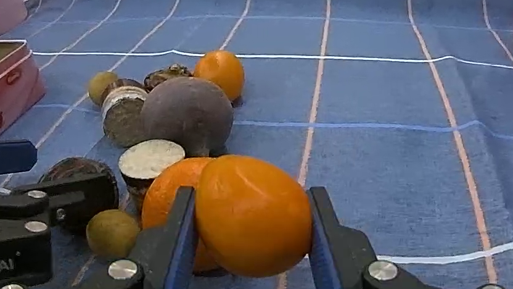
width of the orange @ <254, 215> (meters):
0.032
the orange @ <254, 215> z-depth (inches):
3.8
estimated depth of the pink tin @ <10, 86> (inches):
10.2
